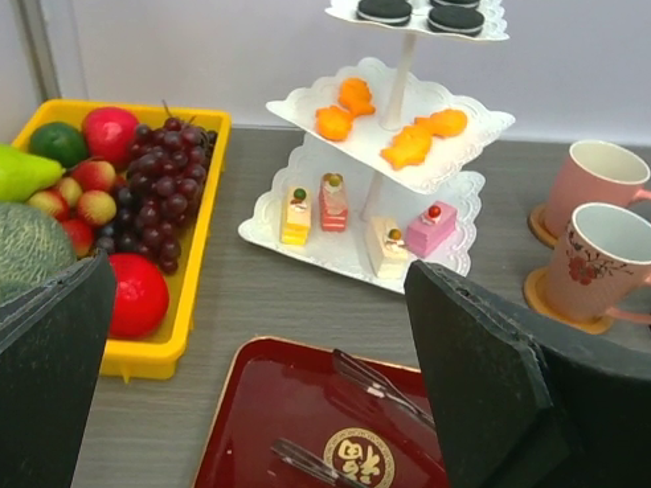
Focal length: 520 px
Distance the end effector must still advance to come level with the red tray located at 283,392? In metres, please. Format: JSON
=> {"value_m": 0.09}
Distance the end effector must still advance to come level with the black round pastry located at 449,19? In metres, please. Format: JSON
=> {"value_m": 0.31}
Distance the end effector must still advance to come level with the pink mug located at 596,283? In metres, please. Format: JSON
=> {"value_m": 0.17}
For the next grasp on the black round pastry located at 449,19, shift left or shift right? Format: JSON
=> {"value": "right"}
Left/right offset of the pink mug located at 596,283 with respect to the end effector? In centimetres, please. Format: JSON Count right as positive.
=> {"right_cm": 30}
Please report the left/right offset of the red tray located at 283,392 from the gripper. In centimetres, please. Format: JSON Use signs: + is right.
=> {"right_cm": 1}
